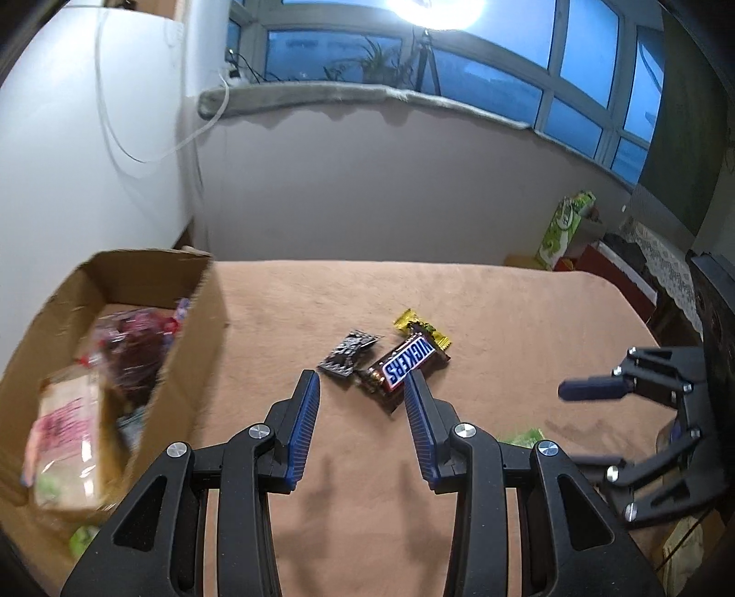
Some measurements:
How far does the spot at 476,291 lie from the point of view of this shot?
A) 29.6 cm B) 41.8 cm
A)

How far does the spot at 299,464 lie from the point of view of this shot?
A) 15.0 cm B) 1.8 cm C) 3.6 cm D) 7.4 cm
D)

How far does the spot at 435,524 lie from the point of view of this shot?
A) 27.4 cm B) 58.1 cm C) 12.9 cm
C)

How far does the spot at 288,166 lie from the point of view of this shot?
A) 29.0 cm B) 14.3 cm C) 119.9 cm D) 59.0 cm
D)

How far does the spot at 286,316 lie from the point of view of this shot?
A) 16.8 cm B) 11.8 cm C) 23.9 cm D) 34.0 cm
C)

